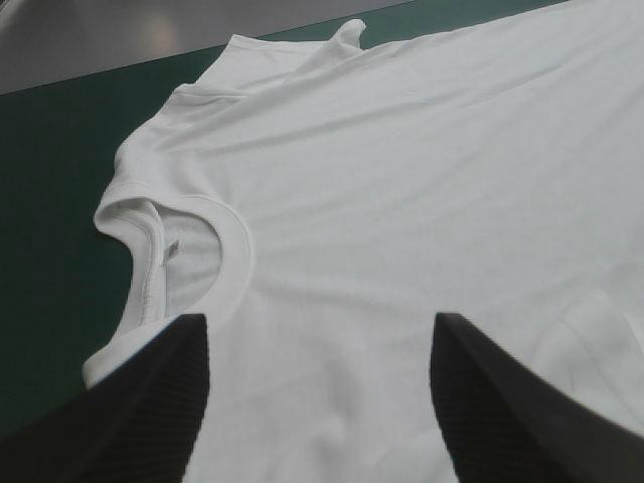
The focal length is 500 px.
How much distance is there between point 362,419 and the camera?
24.5cm

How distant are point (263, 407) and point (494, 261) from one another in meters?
0.156

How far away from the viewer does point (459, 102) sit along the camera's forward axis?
0.430 meters

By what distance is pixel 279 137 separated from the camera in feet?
1.397

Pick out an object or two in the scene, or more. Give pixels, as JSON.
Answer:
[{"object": "collar", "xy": [235, 258]}]

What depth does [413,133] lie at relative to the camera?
40.4cm

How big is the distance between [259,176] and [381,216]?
108 mm

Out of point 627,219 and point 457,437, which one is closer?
point 457,437

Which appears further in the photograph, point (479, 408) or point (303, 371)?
point (303, 371)

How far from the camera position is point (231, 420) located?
0.253m

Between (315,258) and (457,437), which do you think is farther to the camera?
(315,258)

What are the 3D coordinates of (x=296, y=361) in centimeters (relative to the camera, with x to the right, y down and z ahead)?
(-1.1, 7.6, 26.2)

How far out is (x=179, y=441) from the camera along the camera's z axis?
99mm

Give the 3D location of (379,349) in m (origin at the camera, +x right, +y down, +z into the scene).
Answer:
(0.033, 0.071, 0.264)

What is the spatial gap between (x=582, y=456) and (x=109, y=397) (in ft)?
0.225

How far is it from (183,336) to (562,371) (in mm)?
219

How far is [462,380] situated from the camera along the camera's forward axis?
98 mm

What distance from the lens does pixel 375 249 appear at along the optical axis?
0.315 metres
